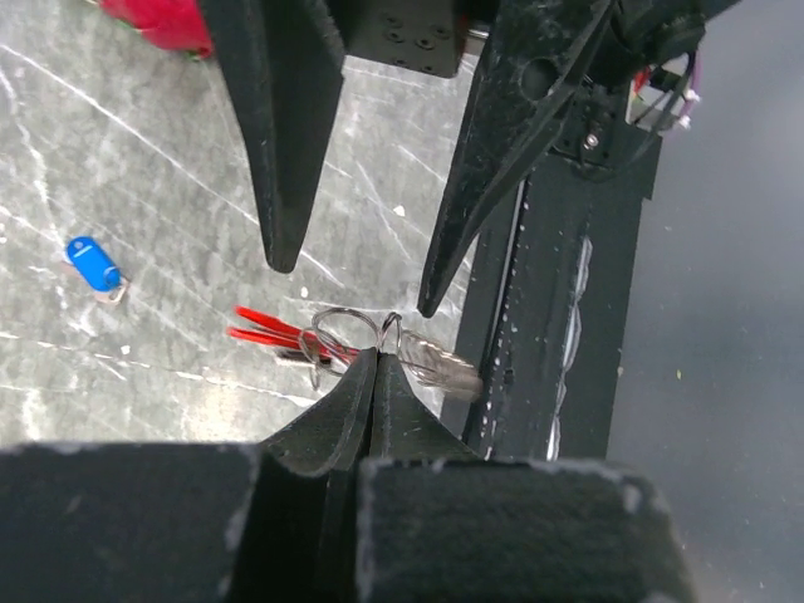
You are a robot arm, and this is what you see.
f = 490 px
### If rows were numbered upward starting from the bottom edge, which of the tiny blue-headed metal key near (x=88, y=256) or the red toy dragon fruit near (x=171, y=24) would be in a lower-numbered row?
The tiny blue-headed metal key

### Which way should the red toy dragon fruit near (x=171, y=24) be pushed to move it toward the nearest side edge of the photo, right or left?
Left

